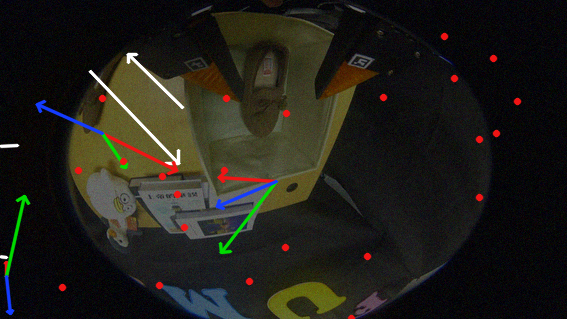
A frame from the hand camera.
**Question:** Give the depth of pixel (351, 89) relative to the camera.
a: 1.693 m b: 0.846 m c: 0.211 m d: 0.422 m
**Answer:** d

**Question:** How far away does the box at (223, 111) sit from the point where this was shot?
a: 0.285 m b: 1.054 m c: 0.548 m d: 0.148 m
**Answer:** a

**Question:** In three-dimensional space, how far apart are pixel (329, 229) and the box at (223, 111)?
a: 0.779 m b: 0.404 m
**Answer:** a

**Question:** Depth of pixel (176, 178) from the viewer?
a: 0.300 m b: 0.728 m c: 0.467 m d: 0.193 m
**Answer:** a

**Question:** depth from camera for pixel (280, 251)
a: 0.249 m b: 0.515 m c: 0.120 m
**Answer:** b

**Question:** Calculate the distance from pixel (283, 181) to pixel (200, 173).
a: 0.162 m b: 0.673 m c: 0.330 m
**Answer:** c

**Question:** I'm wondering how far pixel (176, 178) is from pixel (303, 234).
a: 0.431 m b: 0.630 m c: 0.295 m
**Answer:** b

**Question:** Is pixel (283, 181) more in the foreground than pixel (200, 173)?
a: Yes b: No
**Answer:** b

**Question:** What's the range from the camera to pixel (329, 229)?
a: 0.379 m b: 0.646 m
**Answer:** b

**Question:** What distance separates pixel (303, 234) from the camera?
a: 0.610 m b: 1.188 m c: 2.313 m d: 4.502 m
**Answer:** a

